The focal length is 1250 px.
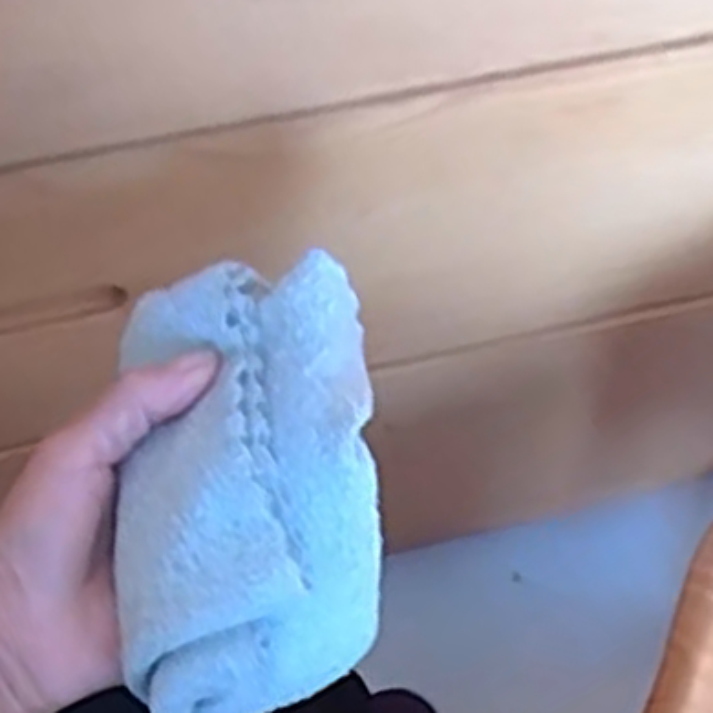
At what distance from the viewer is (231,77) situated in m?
0.521

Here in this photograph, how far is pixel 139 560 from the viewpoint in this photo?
1.227ft

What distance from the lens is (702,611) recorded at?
48.2cm

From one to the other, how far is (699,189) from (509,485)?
26.5cm

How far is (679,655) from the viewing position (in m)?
0.476

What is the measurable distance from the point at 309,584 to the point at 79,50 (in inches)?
9.73

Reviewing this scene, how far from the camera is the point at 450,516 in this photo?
864 mm

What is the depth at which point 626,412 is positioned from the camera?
31.73 inches

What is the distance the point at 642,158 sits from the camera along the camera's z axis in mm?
636

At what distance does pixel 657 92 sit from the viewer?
1.970 feet

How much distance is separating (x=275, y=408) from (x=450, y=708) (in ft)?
1.799

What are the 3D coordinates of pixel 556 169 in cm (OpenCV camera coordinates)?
(9.9, -9.1, 62.3)

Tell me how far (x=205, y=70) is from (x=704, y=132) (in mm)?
263

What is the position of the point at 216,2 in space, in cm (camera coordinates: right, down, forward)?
(-5.3, -13.3, 48.9)

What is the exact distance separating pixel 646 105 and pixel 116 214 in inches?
10.02

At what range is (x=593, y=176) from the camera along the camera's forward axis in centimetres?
63.6

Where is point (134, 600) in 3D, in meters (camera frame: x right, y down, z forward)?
(-0.065, 0.072, 0.366)
